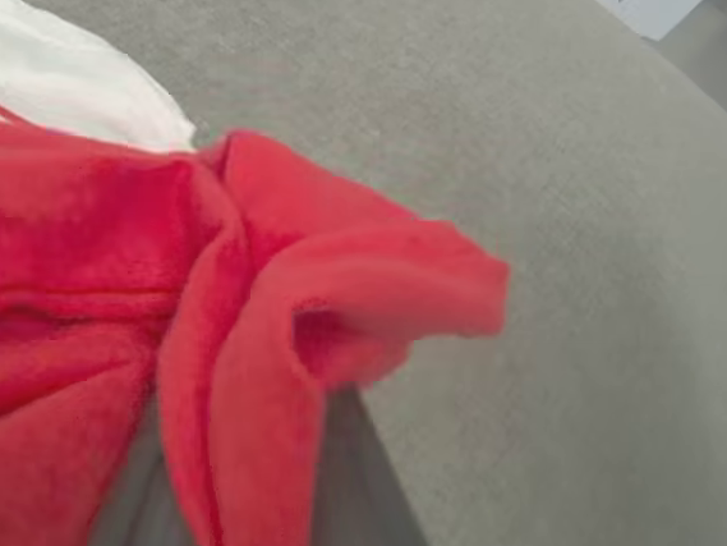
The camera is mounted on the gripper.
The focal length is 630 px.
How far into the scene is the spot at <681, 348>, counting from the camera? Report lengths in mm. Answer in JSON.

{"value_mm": 277}

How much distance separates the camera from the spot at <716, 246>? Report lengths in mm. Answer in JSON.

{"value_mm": 333}

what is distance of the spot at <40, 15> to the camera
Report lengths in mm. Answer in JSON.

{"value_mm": 190}

